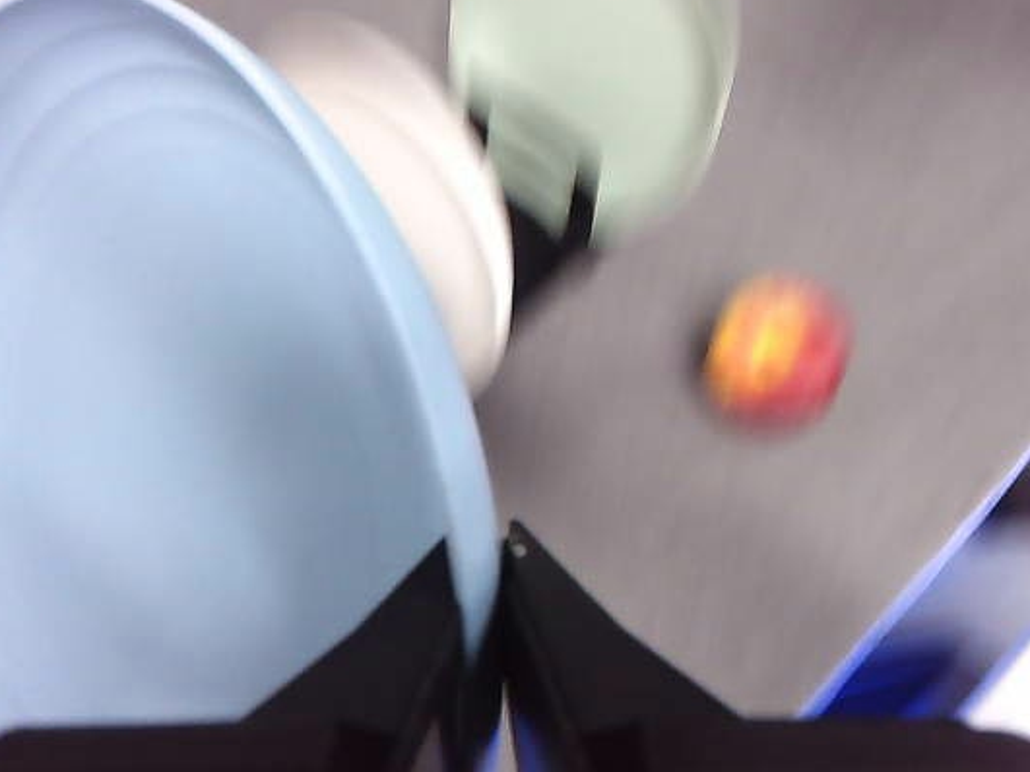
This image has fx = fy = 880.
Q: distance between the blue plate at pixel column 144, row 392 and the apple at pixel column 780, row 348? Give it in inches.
Somewhere around 13.9 inches.
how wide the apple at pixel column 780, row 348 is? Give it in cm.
roughly 7.1 centimetres
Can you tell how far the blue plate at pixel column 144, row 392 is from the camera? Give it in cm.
Approximately 18.9 centimetres.
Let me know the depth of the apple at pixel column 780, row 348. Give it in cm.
45.9 centimetres.
